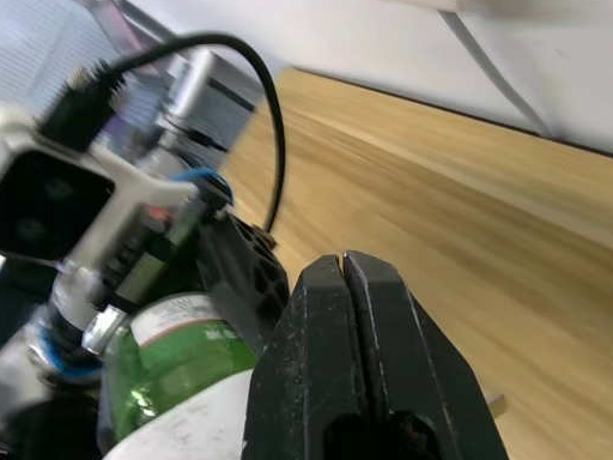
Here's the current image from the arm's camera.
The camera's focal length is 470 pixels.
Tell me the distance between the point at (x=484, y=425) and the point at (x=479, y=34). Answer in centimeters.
27.3 centimeters

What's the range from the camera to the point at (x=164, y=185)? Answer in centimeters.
19.4 centimeters

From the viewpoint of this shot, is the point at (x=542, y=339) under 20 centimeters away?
no

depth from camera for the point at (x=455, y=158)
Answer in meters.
0.388 meters

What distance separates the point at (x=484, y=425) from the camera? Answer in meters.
0.061 meters

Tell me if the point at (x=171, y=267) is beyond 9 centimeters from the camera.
yes

